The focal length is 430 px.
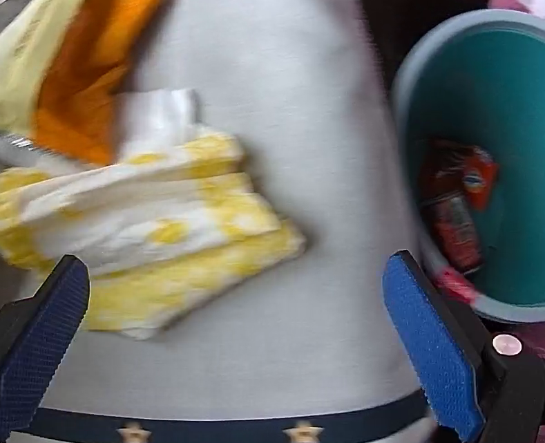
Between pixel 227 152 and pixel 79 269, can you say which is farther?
pixel 227 152

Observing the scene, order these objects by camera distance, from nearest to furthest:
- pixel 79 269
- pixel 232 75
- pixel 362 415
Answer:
pixel 79 269 < pixel 362 415 < pixel 232 75

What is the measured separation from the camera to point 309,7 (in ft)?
0.73

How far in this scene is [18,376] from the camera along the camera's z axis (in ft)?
0.24

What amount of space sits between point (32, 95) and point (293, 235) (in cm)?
14.4

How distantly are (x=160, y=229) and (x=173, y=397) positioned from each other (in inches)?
3.71

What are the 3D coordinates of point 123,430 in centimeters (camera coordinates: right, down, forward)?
(-7.8, 11.9, 20.5)

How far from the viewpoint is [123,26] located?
0.21m

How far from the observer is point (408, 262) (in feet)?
0.36

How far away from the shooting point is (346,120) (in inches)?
8.50

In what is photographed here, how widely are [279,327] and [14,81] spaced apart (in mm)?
181

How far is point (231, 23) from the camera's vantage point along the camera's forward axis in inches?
8.88

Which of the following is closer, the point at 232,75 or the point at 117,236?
the point at 117,236

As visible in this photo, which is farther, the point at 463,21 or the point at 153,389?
the point at 463,21

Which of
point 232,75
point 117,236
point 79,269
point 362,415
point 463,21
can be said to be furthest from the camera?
point 463,21

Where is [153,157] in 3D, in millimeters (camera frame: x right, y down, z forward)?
(-55, -29, 188)

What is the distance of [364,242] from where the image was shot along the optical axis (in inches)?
8.26

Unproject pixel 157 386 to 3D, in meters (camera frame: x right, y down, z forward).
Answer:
(-0.058, 0.089, 0.207)

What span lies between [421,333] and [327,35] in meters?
0.18

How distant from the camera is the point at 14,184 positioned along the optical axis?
0.17 m

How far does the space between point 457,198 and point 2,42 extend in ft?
1.45

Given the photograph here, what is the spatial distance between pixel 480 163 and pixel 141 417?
1.481 feet

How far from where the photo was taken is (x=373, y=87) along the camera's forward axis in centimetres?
23.3
